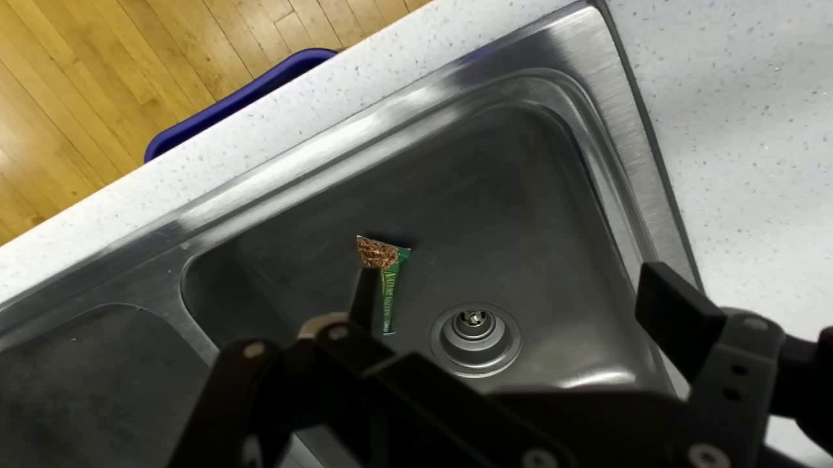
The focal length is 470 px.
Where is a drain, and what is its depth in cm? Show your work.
Position in the image: (476, 332)
Opposite edges: (430, 339), (520, 339)
Size in the image = 520 - 430 = 90 px
Real size ~ 11.2 cm
Distance = focal length * real size / size in the image = 470 * 11.2 / 90 = 58.5 cm
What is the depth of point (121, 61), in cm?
116.4
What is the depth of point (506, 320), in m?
0.576
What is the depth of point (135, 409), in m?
0.646
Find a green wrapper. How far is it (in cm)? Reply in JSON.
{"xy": [382, 255], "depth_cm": 51.9}
